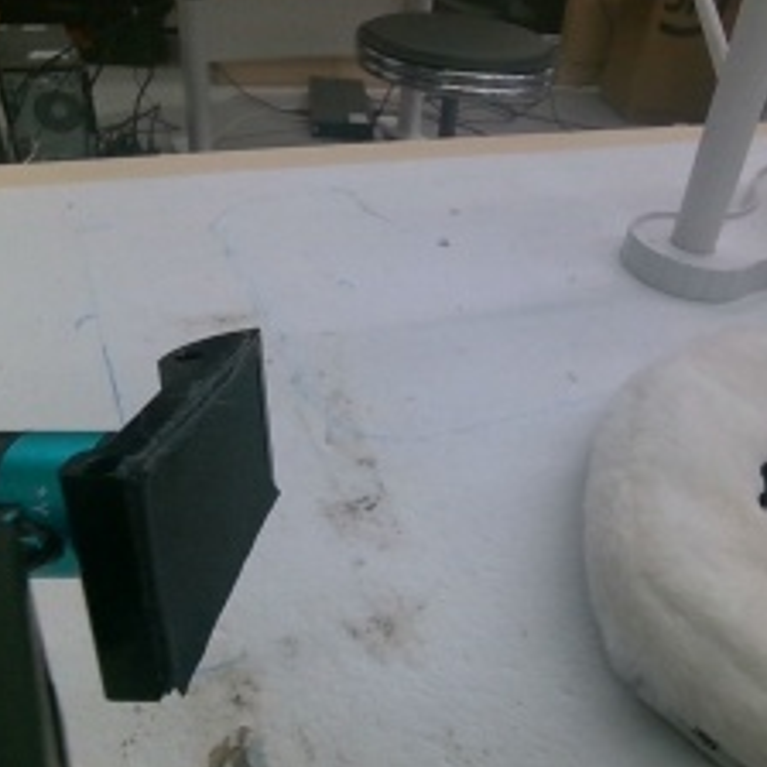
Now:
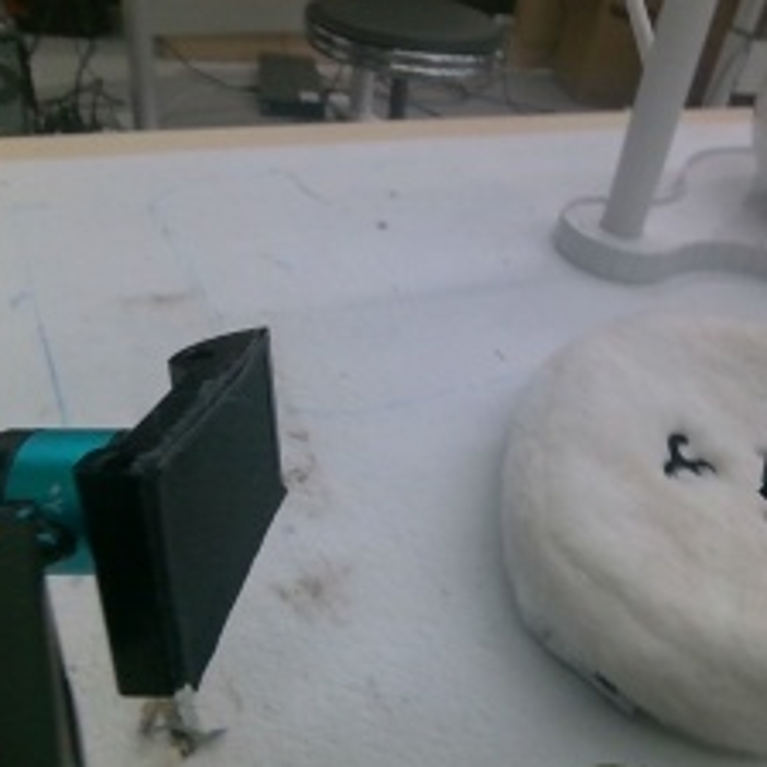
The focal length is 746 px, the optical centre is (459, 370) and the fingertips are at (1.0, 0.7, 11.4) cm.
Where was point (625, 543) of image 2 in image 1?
[724, 584]
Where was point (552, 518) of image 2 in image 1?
[644, 556]
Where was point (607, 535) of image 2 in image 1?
[705, 575]
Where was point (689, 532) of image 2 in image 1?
out of view
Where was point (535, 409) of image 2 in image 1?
[617, 435]
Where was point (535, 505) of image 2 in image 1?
[624, 540]
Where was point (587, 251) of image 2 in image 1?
[657, 268]
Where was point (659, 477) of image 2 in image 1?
[754, 510]
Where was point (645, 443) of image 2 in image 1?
[737, 472]
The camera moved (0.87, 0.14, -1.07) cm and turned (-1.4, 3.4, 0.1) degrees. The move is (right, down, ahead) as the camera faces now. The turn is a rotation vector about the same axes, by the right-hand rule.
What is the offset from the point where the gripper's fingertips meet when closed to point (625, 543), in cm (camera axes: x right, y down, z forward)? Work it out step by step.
Same point in image 1: (724, 584)
Lens distortion: small
Without the rotation = (724, 584) rotated by (1.4, -3.4, -0.1) degrees = (674, 560)
Shift in x = 674 − 625 = 49 px
Pixels from centre = 674 − 459 = 215 px
Depth = (focal length × move right − pixels from centre × move ahead) ÷ shift = (746 × 0.87 − 215 × (-1.07)) ÷ 49 = (649.02 − (-230.05)) ÷ 49 = 879.07 ÷ 49 = 17.9 cm
Right of the camera = (x − centre x) × depth ÷ focal length = (625 − 459) × 17.9 ÷ 746 = 4.0 cm
Down from the camera = (y − centre y) × depth ÷ focal length = (543 − 370) × 17.9 ÷ 746 = 4.2 cm
From the fingertips = (right, down, depth) − fingertips = (4.0, 4.2, 17.9) − (1.0, 0.7, 11.4) = (3.0, 3.5, 6.5) cm
If I closed now, would that point be between the fingertips? no
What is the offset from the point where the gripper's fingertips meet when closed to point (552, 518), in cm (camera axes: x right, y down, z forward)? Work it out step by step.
Same point in image 1: (644, 556)
Lens distortion: small
Without the rotation = (644, 556) rotated by (1.4, -3.4, -0.1) degrees = (597, 534)
Shift in x = 597 − 552 = 45 px
Pixels from centre = 597 − 459 = 138 px
Depth = (focal length × move right − pixels from centre × move ahead) ÷ shift = (746 × 0.87 − 138 × (-1.07)) ÷ 45 = (649.02 − (-147.66)) ÷ 45 = 796.68 ÷ 45 = 17.7 cm
Right of the camera = (x − centre x) × depth ÷ focal length = (552 − 459) × 17.7 ÷ 746 = 2.2 cm
Down from the camera = (y − centre y) × depth ÷ focal length = (518 − 370) × 17.7 ÷ 746 = 3.5 cm
From the fingertips = (right, down, depth) − fingertips = (2.2, 3.5, 17.7) − (1.0, 0.7, 11.4) = (1.2, 2.8, 6.3) cm
If I closed now, would that point be between the fingertips? no
